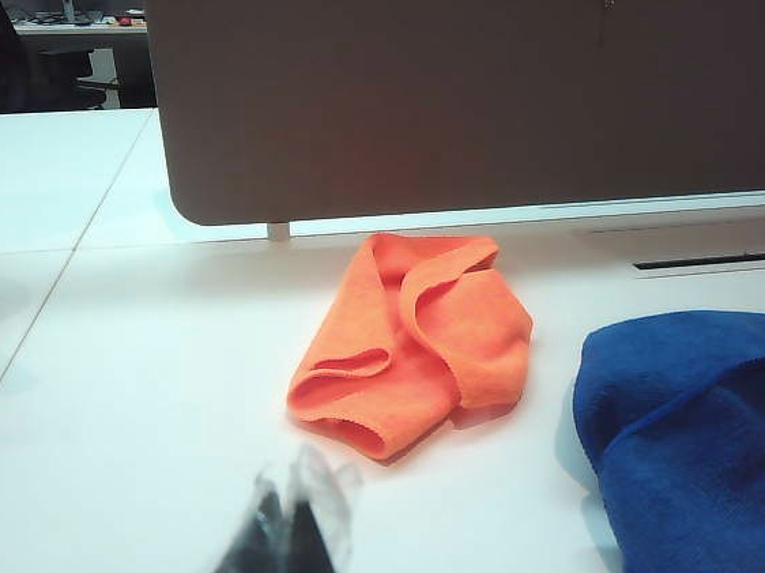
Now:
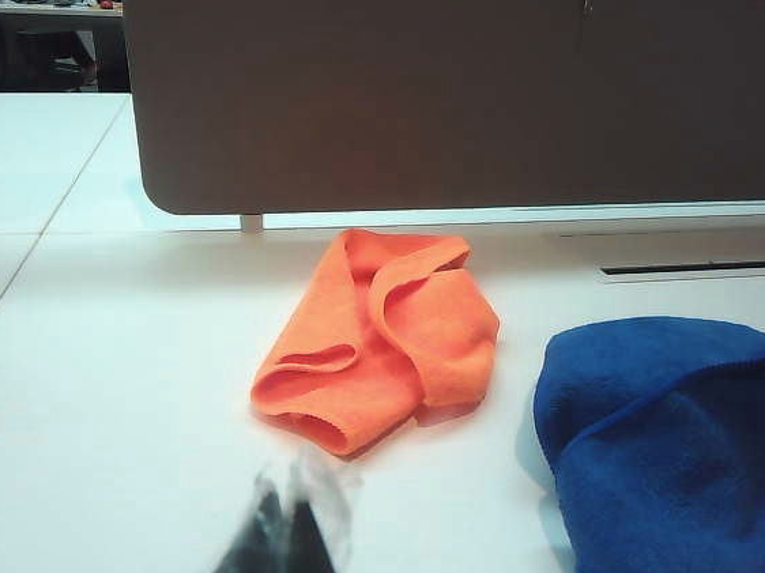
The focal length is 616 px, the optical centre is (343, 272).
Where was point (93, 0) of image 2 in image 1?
[112, 18]
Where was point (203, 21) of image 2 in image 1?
[225, 34]
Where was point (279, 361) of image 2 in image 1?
[313, 367]
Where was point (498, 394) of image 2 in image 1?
[535, 393]
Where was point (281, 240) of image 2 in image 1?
[309, 247]
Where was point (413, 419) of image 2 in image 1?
[449, 422]
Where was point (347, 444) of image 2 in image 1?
[385, 448]
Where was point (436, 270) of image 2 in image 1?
[465, 271]
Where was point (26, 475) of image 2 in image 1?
[72, 486]
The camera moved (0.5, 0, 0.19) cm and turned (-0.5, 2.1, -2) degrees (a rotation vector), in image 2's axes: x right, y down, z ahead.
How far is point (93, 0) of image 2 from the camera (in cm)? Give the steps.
Match in image 1: (112, 18)
Lens distortion: small
With the camera's turn undone = (112, 18) rotated by (0.5, -2.1, 2) degrees = (94, 0)
Shift in x = 94 - 93 = 1 px, too small to triangulate
Estimated depth: about 345.6 cm
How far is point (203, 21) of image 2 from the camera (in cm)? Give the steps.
Match in image 1: (225, 34)
Lens distortion: small
With the camera's turn undone = (225, 34) rotated by (0.5, -2.1, 2) degrees = (210, 22)
Shift in x = 210 - 203 = 7 px, too small to triangulate
Estimated depth: about 53.2 cm
